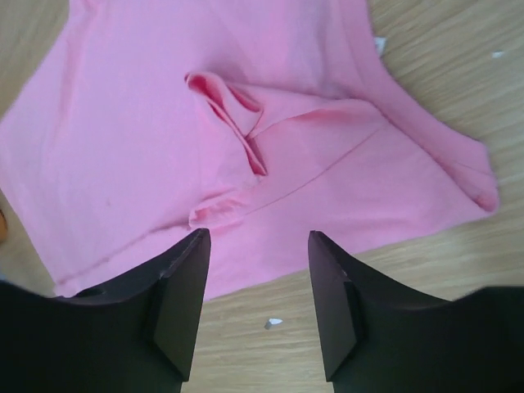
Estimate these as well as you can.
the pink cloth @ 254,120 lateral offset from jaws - left 0.2 inches
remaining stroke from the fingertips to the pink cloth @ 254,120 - 5.5 inches
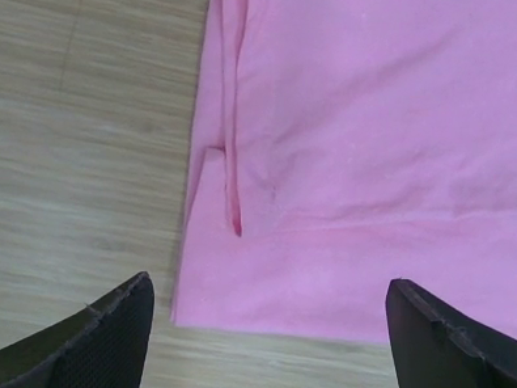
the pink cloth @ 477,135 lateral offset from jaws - right 4.6 inches
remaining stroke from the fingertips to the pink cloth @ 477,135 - 5.9 inches
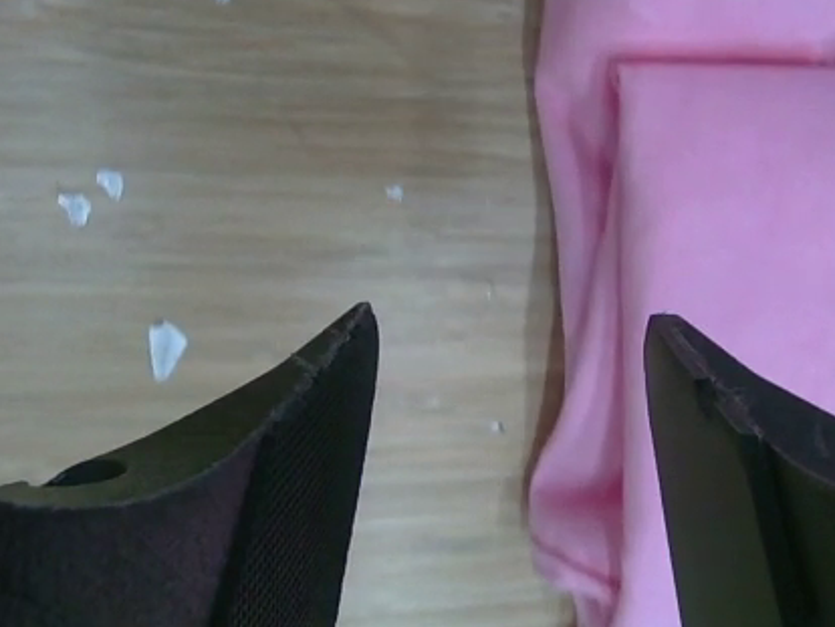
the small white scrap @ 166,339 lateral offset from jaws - left 3.5 inches
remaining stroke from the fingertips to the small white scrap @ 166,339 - 1.0 inches
